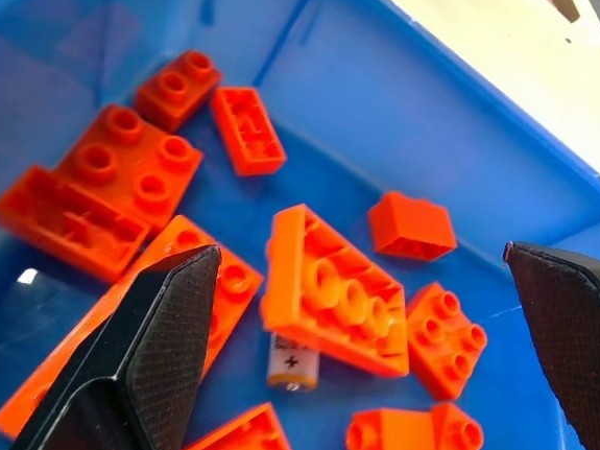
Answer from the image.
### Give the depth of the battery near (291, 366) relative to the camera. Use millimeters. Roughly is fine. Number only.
122

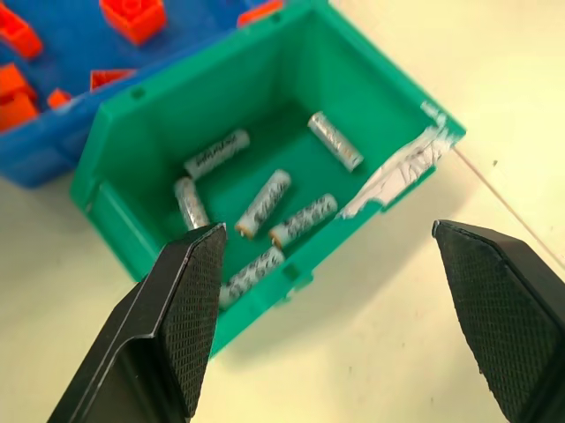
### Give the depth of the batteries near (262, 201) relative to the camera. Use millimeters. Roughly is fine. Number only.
223

